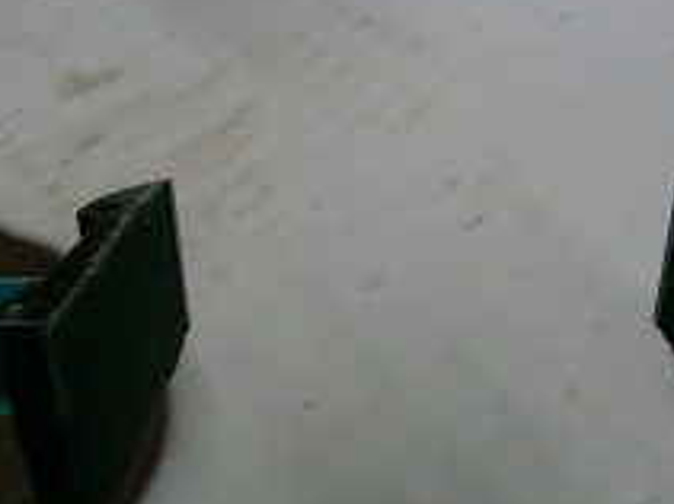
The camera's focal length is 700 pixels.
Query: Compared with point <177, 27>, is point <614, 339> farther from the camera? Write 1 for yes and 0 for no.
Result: 0
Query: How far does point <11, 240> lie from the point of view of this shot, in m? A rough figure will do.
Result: 0.20 meters
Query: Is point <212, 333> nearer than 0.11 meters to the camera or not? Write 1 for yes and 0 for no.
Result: 0
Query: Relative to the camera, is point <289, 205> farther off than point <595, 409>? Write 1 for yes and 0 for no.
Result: 1
